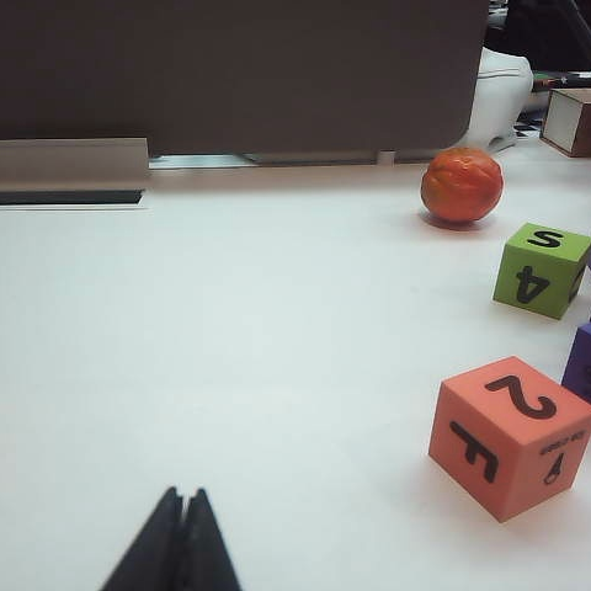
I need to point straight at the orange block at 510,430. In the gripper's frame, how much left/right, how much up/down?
Aligning the claw with the orange block at 510,430 in the end effector's frame takes 12.8 cm to the right and 10.2 cm down.

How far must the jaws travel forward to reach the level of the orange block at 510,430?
Estimated 12.4 cm.

